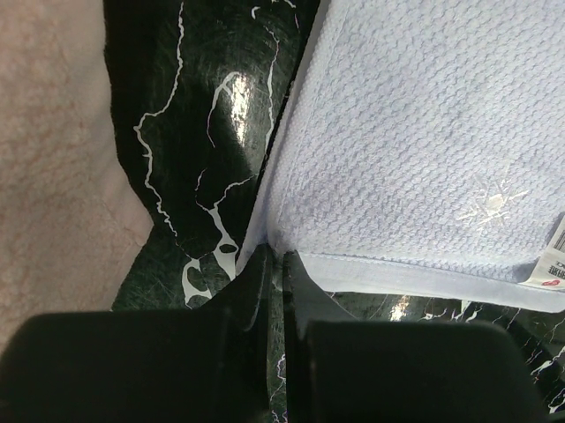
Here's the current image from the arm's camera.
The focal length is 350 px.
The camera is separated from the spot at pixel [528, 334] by 3 centimetres.
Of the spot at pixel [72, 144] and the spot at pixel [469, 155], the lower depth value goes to the spot at pixel [72, 144].
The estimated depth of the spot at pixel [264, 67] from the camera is 12 centimetres.
